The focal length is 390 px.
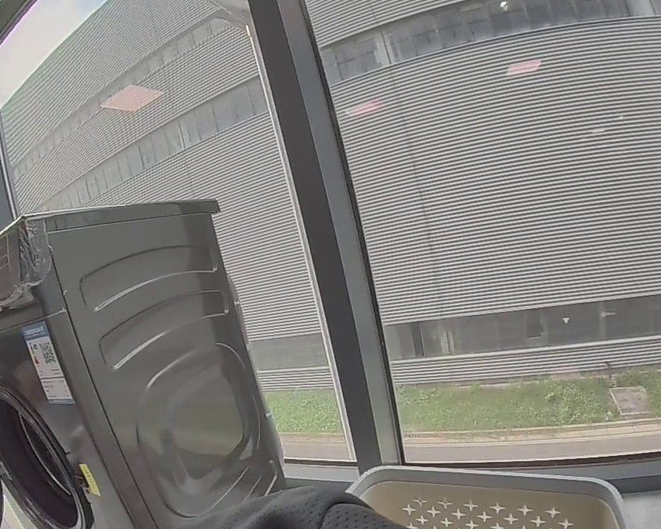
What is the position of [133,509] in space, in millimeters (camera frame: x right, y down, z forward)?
(-269, 327, 419)

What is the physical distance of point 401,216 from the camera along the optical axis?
89.2 centimetres

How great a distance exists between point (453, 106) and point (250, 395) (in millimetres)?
739

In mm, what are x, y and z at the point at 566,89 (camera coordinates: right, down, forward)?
(486, -376, 723)

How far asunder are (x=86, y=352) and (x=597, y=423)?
1071 mm

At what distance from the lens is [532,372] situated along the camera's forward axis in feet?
2.750

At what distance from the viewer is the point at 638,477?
2.309ft

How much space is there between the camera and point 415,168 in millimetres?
858

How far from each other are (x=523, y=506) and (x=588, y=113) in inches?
29.62

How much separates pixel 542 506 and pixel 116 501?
60.1 cm

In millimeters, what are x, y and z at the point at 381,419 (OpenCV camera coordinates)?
(128, 371, 885)

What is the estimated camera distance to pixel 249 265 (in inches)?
41.05

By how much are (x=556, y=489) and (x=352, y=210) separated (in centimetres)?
69.3

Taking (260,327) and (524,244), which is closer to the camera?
(524,244)

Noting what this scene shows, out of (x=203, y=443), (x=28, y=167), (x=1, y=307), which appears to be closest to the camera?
(x=1, y=307)

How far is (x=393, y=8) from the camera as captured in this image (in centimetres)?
79.9

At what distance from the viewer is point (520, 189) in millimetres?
789

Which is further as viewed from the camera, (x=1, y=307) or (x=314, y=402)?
(x=314, y=402)

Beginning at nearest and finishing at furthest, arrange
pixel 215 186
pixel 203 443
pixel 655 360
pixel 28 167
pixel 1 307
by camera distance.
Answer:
pixel 1 307, pixel 203 443, pixel 655 360, pixel 215 186, pixel 28 167

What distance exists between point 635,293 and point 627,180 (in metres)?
0.240

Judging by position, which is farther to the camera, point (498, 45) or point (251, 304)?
point (251, 304)

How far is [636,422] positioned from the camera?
0.758 metres

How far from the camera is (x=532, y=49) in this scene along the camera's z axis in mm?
731
